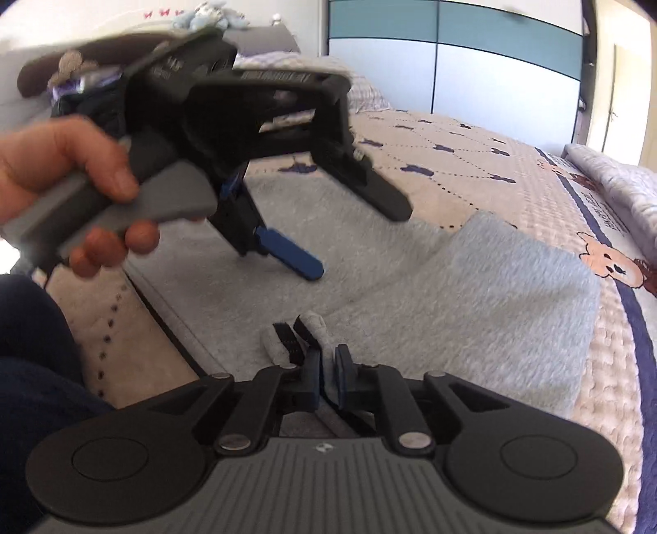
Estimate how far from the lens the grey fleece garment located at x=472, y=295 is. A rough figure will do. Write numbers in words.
Eighteen centimetres.
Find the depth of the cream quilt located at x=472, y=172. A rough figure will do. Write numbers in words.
Fifty-four centimetres.
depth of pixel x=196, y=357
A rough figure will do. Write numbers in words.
Seventeen centimetres.
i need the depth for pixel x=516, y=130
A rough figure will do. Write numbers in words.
One hundred thirty-three centimetres.
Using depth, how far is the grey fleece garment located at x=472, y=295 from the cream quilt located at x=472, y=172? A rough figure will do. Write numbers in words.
Forty-eight centimetres.
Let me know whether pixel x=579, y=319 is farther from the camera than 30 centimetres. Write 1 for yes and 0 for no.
0
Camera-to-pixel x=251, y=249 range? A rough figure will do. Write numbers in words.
Twenty-two centimetres.
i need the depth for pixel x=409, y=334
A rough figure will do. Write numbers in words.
Sixteen centimetres.
